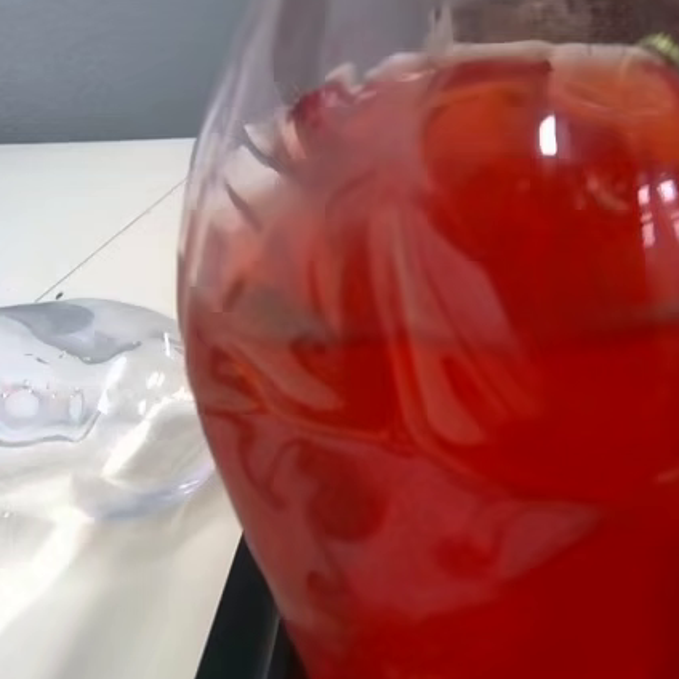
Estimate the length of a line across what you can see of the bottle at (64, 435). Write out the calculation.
Physical size ≈ 7.5 cm
Edges: (64, 301), (64, 519)
Size in the image = 519 − 301 = 218 px
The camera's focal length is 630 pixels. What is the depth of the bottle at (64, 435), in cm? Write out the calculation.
Distance from the camera = focal length × physical size ÷ size in the image = 630 × 7.5 ÷ 218 = 21.7 cm
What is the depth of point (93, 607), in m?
0.186
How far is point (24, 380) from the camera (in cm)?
20.1
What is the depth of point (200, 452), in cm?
21.8
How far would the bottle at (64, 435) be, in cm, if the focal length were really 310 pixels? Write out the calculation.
Distance from the camera = focal length × physical size ÷ size in the image = 310 × 7.5 ÷ 218 = 10.7 cm
